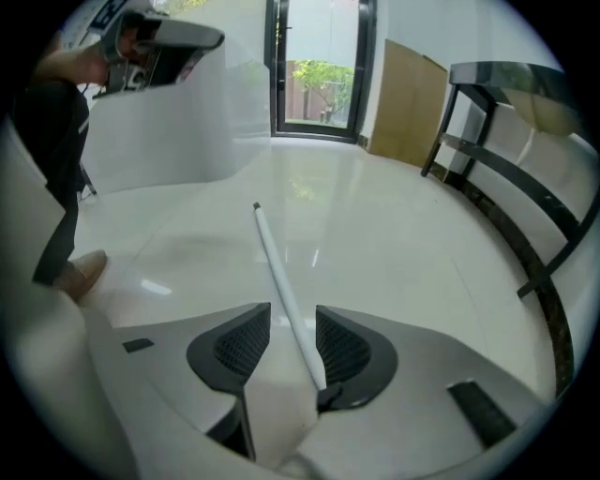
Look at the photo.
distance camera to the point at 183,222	314 millimetres.
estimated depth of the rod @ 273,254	250 millimetres.
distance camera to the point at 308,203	397 millimetres.
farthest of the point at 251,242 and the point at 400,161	The point at 400,161.
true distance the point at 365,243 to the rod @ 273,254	205 millimetres.
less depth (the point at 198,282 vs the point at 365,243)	The point at 198,282.
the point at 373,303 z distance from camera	209 millimetres.
